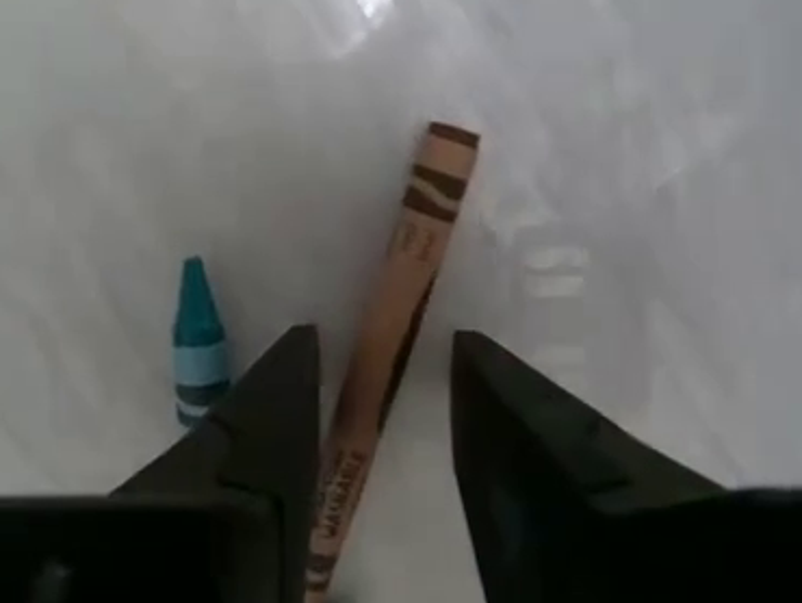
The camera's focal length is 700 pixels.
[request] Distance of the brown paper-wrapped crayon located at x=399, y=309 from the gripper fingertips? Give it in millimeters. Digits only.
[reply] 20
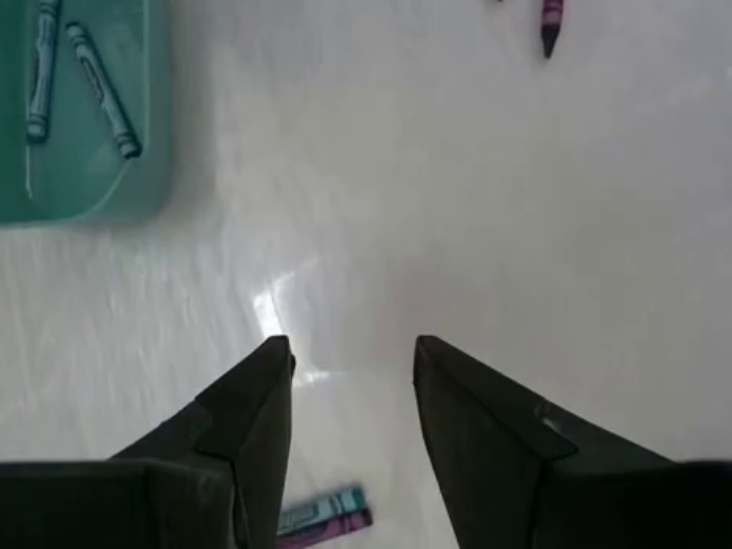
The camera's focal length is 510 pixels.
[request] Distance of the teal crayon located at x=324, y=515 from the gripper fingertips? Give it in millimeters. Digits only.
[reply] 152
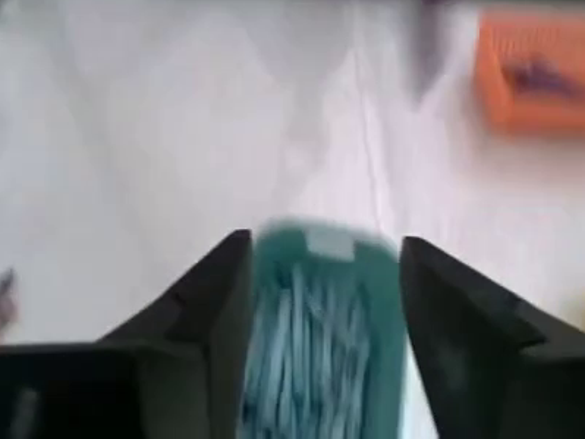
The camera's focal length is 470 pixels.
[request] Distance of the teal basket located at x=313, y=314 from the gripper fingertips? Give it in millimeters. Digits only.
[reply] 237
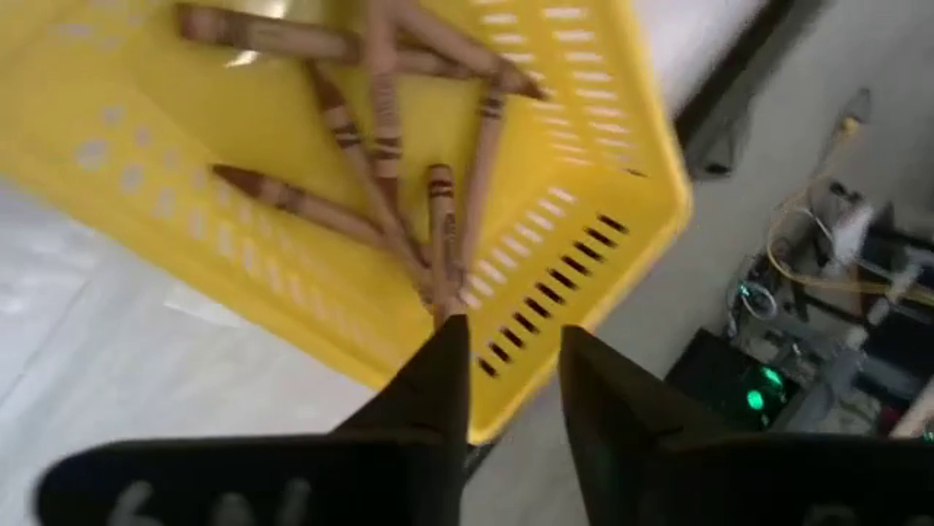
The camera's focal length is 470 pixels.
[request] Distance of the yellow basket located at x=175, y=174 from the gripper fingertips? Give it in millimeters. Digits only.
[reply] 94
